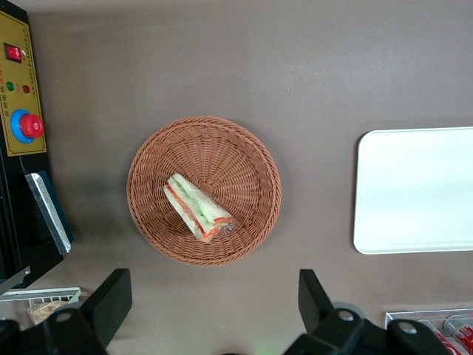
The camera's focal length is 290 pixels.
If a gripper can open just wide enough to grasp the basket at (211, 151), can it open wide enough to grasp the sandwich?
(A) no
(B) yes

B

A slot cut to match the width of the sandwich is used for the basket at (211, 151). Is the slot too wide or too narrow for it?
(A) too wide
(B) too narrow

B

